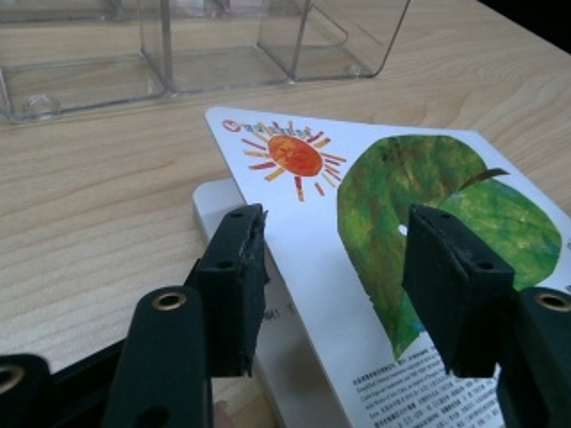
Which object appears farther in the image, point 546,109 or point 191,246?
point 546,109

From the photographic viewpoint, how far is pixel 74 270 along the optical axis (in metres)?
0.146

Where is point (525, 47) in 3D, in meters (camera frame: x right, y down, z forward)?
(0.260, -0.181, 0.408)

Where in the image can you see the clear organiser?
[168,54]

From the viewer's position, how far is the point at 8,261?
14.4 centimetres

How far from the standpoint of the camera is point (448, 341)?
72 millimetres

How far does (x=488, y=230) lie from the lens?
0.500ft

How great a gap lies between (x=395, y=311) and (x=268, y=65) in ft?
0.715

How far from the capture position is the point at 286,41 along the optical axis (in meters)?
0.247

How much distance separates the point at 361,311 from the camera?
0.311 feet

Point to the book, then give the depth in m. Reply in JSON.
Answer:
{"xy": [322, 205], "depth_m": 0.117}

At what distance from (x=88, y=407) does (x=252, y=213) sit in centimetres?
4.8

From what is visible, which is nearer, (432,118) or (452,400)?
(452,400)

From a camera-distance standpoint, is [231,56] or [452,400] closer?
[452,400]

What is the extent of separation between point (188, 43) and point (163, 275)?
0.186 m

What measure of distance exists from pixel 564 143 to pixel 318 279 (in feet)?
0.931

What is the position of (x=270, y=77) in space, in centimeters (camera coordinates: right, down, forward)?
(-1.0, -9.1, 25.8)

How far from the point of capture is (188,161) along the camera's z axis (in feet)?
0.640

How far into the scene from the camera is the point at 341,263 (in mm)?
102
